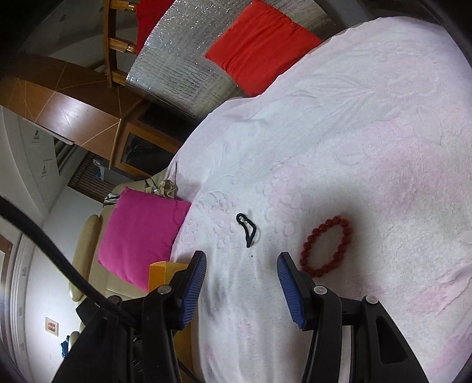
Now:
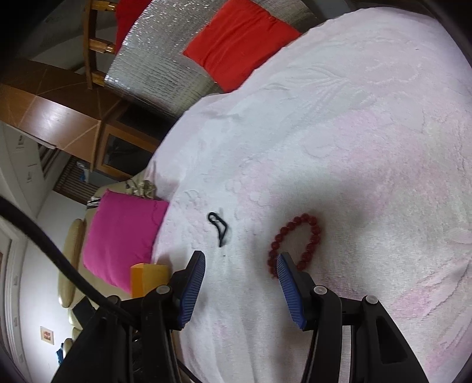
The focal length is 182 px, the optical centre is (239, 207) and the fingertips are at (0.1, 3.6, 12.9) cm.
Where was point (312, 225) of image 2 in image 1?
[343, 227]
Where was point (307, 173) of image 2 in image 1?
[338, 179]
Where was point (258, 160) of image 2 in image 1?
[290, 164]
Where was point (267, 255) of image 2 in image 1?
[299, 255]
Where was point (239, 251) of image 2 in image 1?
[269, 251]
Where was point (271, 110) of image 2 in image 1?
[299, 117]
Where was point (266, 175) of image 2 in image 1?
[298, 179]
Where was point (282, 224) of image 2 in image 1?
[314, 226]
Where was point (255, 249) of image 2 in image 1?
[286, 249]
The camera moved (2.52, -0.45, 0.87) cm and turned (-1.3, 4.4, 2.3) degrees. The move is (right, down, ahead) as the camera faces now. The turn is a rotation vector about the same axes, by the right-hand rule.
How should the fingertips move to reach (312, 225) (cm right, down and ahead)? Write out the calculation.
In image 1: (343, 227)
Lens distortion: too large to triangulate
Depth by eye ≈ 16.5 cm
Right of the camera ≈ 7.1 cm
Down from the camera ≈ 1.7 cm
Offset = (right, down, depth) - fingertips = (7.1, 1.7, 16.5) - (0.1, 3.6, 12.9) = (7.0, -1.9, 3.6) cm
Between the fingers? no
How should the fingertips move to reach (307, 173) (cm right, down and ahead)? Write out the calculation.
In image 1: (338, 179)
Lens distortion: too large to triangulate
Depth by eye ≈ 18.8 cm
Right of the camera ≈ 7.6 cm
Down from the camera ≈ -3.8 cm
Offset = (right, down, depth) - fingertips = (7.6, -3.8, 18.8) - (0.1, 3.6, 12.9) = (7.5, -7.4, 5.9) cm
Between the fingers? no
